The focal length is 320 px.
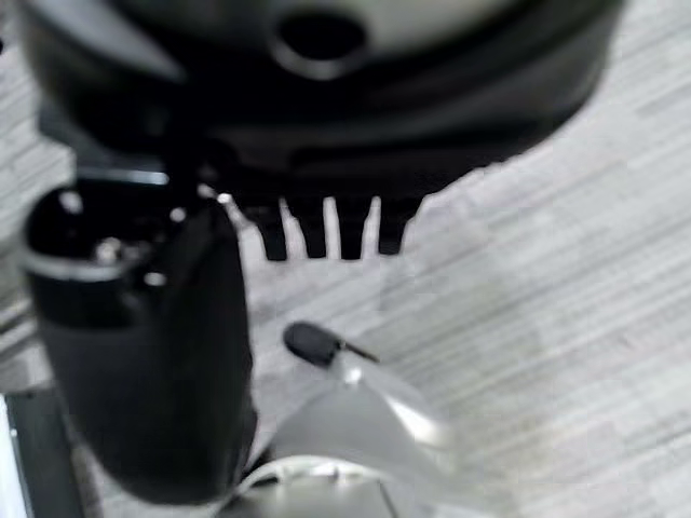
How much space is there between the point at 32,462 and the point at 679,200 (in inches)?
50.11

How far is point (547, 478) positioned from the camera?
0.549 meters

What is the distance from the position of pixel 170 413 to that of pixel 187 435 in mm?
11

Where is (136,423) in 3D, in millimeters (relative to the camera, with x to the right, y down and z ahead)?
(-46, 34, 72)

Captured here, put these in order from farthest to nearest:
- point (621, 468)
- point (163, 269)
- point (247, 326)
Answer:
point (621, 468)
point (247, 326)
point (163, 269)

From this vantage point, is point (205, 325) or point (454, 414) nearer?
point (205, 325)

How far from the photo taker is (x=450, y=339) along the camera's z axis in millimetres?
597

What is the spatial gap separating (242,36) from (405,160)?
0.034 meters

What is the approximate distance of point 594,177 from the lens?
598 millimetres

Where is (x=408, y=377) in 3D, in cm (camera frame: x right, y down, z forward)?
(11.8, 19.7, 59.9)

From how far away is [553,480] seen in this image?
1.793 ft

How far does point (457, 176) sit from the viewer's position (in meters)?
0.073

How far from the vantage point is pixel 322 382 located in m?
0.604

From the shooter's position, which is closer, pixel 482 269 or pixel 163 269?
pixel 163 269

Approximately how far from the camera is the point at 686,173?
574mm

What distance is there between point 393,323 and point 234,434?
538 millimetres

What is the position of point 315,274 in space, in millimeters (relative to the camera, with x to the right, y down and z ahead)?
(-57, 9, 642)

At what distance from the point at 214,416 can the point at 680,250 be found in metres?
0.783

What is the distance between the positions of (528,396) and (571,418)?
0.246ft

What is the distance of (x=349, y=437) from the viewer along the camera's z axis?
0.178 metres

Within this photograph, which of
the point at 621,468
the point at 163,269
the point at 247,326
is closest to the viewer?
the point at 163,269

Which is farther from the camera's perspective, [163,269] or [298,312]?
[298,312]

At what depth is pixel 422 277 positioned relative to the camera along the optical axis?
2.032 ft
